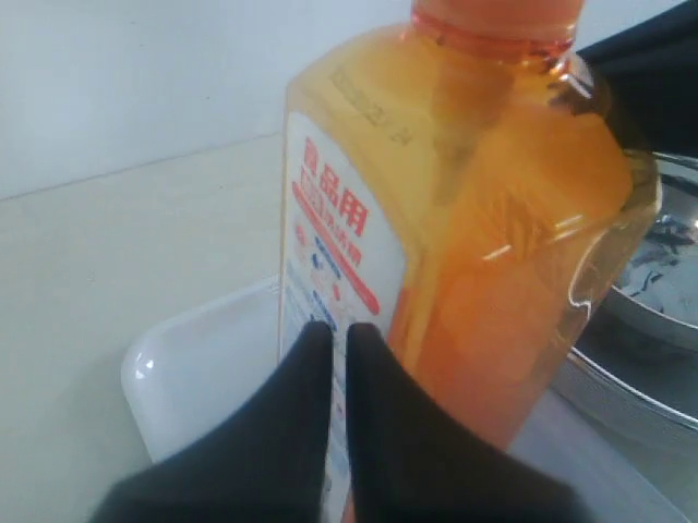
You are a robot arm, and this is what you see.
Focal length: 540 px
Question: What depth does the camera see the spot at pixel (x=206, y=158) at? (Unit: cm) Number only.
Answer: 44

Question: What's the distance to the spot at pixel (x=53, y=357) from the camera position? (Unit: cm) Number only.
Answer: 29

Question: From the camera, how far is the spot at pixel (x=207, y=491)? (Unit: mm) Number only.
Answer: 53

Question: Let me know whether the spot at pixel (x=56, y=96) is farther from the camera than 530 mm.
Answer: No.

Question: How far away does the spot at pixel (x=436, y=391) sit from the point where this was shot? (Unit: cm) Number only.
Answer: 14

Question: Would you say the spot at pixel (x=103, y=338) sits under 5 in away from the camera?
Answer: No.

